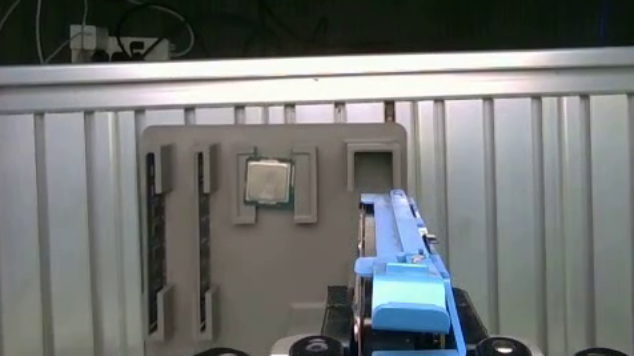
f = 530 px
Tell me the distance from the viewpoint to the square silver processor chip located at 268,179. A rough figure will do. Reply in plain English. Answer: Looks like 16 inches.
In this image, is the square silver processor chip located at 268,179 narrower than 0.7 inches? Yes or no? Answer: no
